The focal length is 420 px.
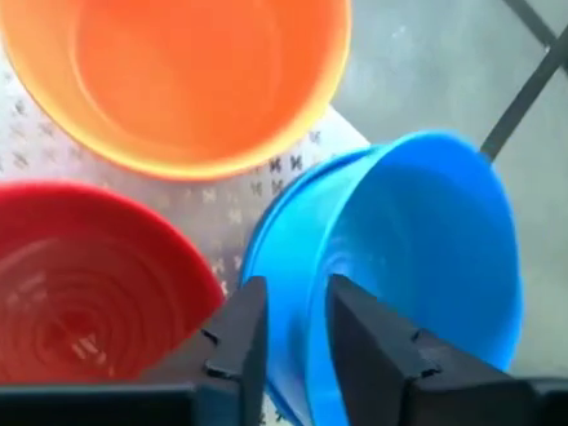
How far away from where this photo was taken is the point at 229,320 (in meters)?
0.08

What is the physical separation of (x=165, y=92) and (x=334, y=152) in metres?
0.09

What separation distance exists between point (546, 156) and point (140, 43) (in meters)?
1.58

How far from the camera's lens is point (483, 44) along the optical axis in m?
1.39

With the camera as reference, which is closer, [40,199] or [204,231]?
[40,199]

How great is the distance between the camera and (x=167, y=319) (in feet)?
0.57

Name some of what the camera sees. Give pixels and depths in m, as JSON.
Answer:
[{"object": "blue bowl", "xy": [421, 247], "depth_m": 0.172}, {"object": "red bowl", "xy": [22, 297], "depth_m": 0.163}]

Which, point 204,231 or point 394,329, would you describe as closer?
point 394,329

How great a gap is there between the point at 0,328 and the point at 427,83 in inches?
52.63

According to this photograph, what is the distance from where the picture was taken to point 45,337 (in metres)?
0.17

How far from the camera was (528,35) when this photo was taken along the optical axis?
1.45 metres

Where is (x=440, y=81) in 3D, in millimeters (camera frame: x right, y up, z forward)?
(480, 403, 1316)

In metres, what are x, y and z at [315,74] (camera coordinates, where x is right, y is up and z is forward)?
(0.012, 0.056, 0.170)

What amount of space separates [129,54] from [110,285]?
0.10 metres

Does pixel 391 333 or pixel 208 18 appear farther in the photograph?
pixel 208 18

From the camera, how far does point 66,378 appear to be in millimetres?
171

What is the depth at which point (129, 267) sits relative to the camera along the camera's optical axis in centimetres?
17.1

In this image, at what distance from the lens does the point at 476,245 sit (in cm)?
16.2
